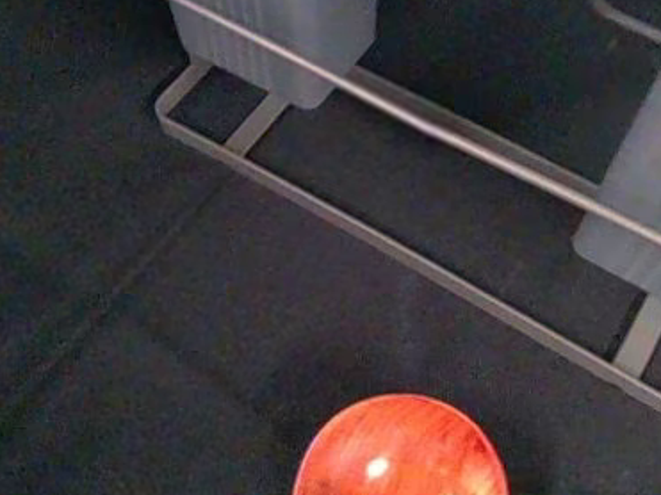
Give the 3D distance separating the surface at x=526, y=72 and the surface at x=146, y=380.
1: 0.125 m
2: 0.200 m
2
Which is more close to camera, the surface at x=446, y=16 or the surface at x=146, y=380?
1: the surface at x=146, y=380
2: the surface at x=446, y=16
1
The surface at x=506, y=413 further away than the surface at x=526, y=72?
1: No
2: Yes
1
